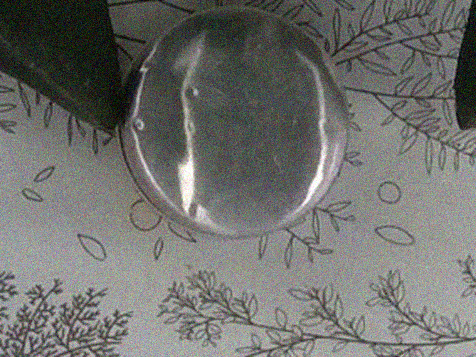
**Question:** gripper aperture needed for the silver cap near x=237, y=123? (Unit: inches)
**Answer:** 2.1 inches

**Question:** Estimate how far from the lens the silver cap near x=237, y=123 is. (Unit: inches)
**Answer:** 5.8 inches

